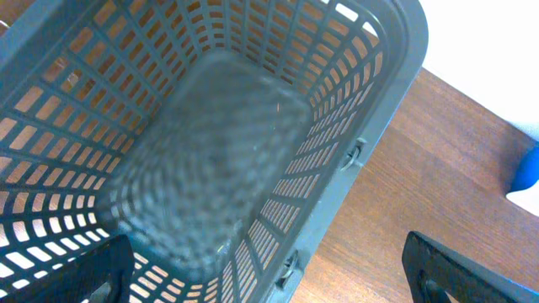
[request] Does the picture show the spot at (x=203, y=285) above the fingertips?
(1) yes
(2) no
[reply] (2) no
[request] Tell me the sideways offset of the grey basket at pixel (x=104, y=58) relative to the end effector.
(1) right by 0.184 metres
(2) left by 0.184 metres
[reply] (2) left by 0.184 metres
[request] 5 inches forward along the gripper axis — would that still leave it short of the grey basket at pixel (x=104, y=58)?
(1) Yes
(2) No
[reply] (1) Yes
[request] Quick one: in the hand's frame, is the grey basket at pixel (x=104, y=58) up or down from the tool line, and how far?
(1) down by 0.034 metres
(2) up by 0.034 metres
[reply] (2) up by 0.034 metres
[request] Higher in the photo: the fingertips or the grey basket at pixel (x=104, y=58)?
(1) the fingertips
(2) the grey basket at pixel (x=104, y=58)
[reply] (2) the grey basket at pixel (x=104, y=58)
